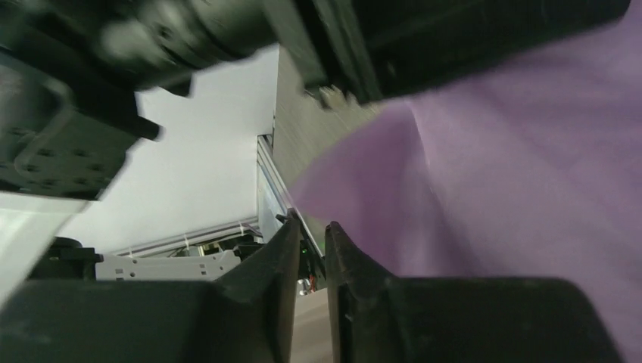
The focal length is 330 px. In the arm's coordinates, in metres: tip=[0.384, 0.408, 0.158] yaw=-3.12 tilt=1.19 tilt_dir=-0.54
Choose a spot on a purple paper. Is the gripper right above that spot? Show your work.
Purple paper: pixel (482, 185)
Where the gripper would land: (510, 180)
Gap right in the picture ≈ -0.019 m
Gap up in the picture ≈ -0.010 m
Picture right, in the arm's axes = (cos(yaw), sin(yaw)) = (cos(-3.12), sin(-3.12)) = (-1.000, -0.022)
Picture up, in the arm's axes = (-sin(yaw), cos(yaw)) = (0.022, -1.000)
Move = gap right × picture right + gap up × picture up = -0.019 × (-1.000, -0.022) + (-0.010) × (0.022, -1.000) = (0.019, 0.010) m
New position = tip + move = (0.384, 0.408) + (0.019, 0.010) = (0.403, 0.418) m
Distance to move = √(0.019² + 0.010²) = 0.021 m
Lined up (within 0.02 m)? 0.021 ≥ 0.02, so no
